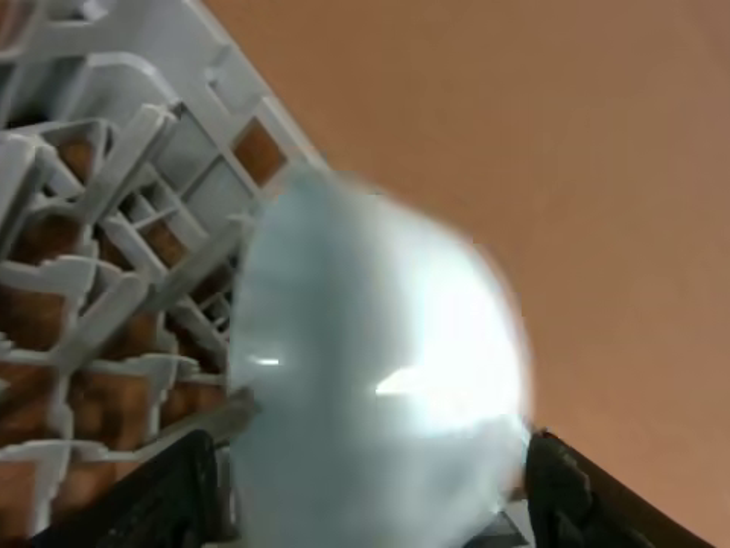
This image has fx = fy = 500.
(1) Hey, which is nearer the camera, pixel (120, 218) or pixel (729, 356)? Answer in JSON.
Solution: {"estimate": "pixel (120, 218)"}
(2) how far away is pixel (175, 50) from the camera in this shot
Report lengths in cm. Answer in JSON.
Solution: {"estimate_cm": 25.7}
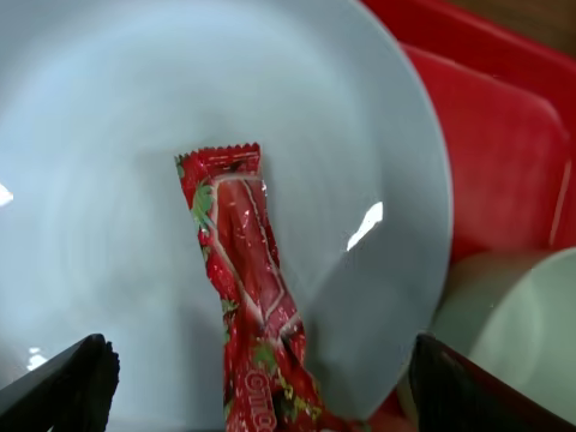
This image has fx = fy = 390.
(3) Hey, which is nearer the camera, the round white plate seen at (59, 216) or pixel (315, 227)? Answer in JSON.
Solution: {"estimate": "round white plate seen at (59, 216)"}
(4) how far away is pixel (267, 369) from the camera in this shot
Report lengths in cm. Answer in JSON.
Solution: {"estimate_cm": 12.9}
